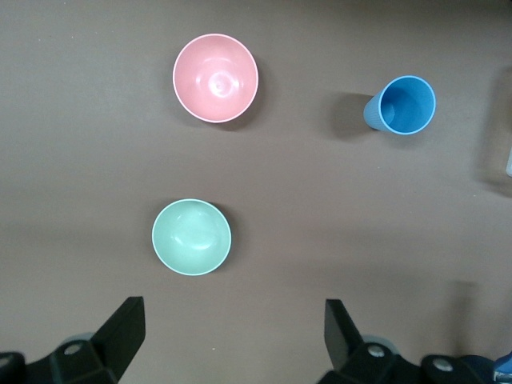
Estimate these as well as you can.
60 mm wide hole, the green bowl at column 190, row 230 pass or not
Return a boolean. False
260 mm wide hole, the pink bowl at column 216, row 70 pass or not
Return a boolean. True
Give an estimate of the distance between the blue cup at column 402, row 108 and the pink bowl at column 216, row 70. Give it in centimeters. The distance is about 32.0 cm.
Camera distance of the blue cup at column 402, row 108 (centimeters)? Around 51.6 cm.
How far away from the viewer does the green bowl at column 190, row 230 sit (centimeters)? The camera is 57.4 cm from the green bowl at column 190, row 230.
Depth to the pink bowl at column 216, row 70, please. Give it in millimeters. Looks like 522 mm.
